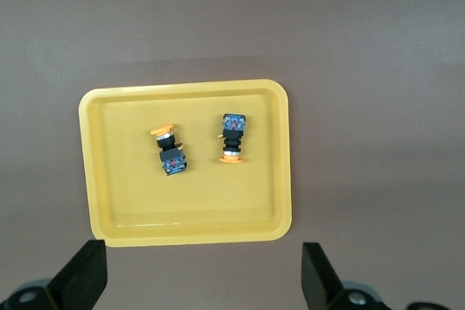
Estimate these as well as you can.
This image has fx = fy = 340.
- end effector approach distance the yellow tray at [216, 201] (centimetres): 40.4
